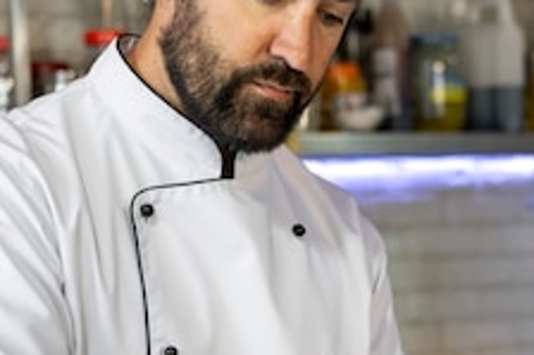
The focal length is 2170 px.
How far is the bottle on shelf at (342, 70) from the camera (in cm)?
450.8
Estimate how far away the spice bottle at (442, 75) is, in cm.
469.5
